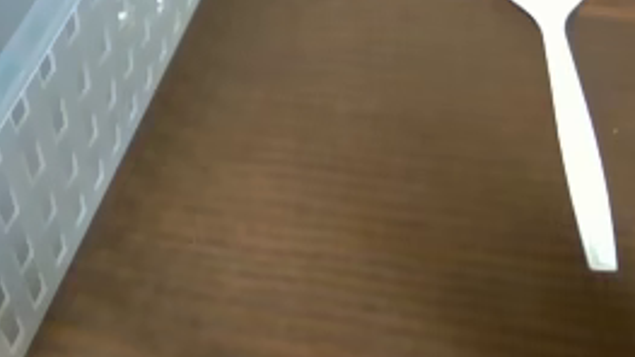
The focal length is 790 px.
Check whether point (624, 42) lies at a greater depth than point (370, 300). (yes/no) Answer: Yes
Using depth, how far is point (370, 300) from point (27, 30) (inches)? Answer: 4.6 inches
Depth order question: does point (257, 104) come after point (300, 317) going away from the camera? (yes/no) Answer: Yes
